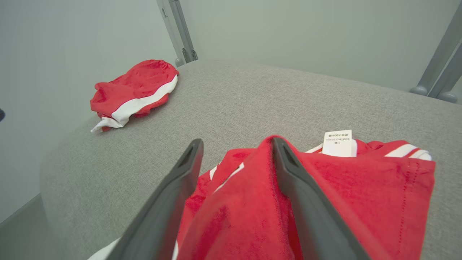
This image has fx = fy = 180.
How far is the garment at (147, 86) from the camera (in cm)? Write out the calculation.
Real span ≈ 18.6 cm
Endpoints: (96, 111), (178, 72)
Span in the image = sqrt((178 - 96)^2 + (111 - 72)^2) = 91 px
Depth = focal length * real span / span in the image = 180 * 18.6 / 91 = 36.8 cm
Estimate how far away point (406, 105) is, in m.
0.24
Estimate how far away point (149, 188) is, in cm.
21.9
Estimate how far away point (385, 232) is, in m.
0.12
